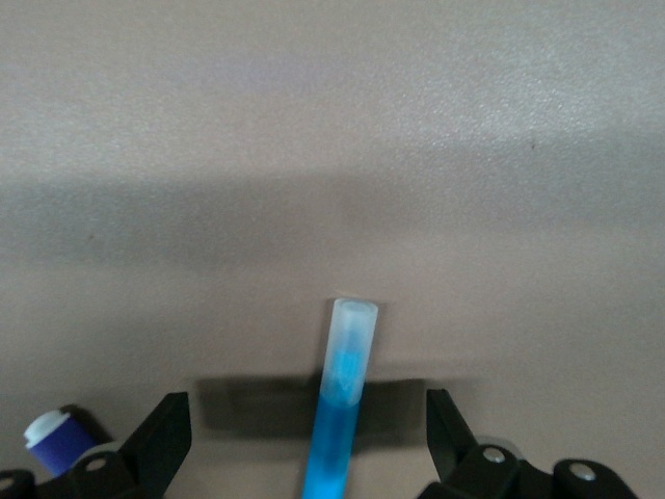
[request] Check whether the distance from the camera to point (194, 370) exceeds 10 cm. Yes or no?
[reply] Yes.
[request] Please give distance of point (209, 277) from the blue marker seen at (339, 415). Report lengths in centimeters. Tell me briefly.
[reply] About 6.7 cm, straight-line.
